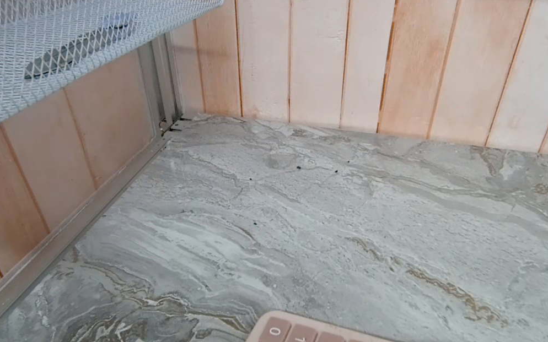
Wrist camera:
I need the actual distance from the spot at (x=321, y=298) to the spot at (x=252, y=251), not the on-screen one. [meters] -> Approx. 0.067 m.
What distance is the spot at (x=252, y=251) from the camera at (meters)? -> Approx. 0.292 m.
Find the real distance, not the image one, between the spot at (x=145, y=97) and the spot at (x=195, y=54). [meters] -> Approx. 0.087 m.
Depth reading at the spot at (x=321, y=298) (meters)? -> Approx. 0.255 m.
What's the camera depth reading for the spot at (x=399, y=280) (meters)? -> Approx. 0.264 m.
